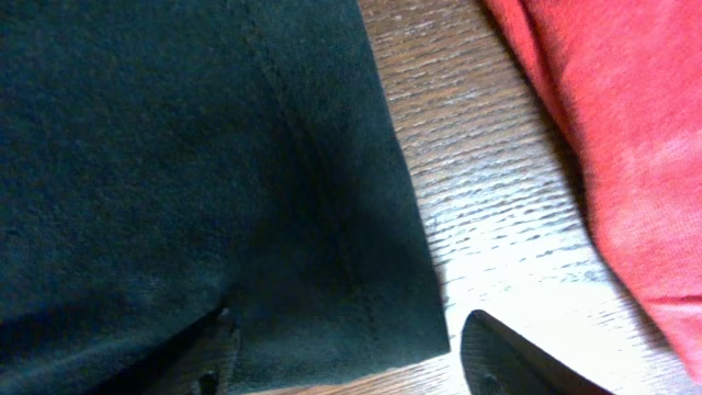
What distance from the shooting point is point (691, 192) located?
8.6cm

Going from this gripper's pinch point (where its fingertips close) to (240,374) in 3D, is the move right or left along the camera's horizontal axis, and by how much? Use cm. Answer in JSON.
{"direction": "left", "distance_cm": 3.0}

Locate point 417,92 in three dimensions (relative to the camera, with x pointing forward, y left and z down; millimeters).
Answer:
(89, -17, -26)

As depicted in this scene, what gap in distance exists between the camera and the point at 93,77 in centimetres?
8.1

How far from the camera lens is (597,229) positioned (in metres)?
0.099

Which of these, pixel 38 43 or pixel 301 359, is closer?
pixel 38 43

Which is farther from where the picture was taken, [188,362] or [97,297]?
[97,297]

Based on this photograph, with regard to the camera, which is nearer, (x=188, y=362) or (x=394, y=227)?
(x=188, y=362)

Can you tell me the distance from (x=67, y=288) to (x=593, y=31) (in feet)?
0.457

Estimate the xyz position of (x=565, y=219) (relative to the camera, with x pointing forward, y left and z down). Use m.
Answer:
(0.102, -0.063, 0.007)

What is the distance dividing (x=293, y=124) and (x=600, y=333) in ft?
0.381

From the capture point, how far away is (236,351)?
0.099 meters

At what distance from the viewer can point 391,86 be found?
0.288 feet

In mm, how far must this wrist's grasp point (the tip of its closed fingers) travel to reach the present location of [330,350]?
12

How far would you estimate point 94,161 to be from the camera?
0.086m

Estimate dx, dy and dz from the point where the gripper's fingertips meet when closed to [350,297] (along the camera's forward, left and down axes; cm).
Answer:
(0.4, -0.1, -0.7)

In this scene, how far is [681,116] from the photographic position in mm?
80

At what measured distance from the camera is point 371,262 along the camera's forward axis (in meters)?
0.098

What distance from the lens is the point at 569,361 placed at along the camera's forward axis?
0.378 feet

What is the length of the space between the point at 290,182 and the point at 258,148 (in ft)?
0.038

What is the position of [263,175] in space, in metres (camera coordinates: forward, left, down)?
(0.090, 0.021, -0.005)

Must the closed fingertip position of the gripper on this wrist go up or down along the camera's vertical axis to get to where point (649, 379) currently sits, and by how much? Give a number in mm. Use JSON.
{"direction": "down", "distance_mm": 28}

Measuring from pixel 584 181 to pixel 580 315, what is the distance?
4.4cm

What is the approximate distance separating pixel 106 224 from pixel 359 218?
0.211ft
